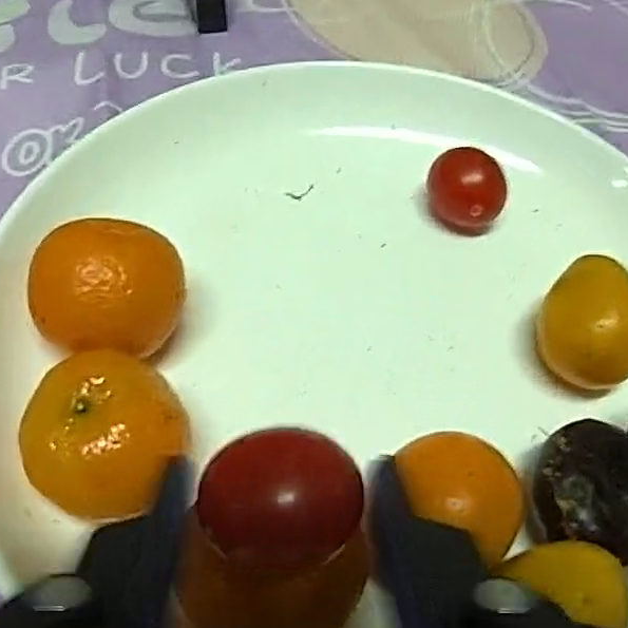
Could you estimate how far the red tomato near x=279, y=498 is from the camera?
Approximately 0.103 meters
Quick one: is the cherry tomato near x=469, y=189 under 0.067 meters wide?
Yes
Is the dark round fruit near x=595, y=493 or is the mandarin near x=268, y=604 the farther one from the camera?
The dark round fruit
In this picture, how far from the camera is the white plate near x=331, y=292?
Approximately 0.218 meters
